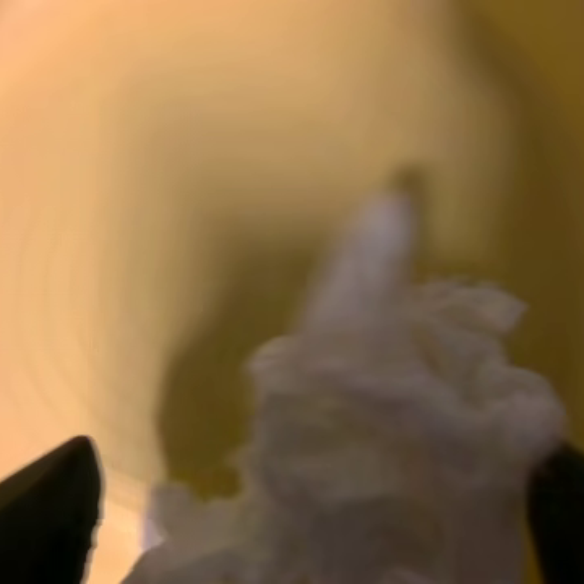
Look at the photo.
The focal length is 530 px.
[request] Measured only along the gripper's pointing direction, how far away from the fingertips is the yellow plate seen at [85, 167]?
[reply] 5.2 cm
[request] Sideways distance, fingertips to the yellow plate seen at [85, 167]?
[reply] left 5.1 cm
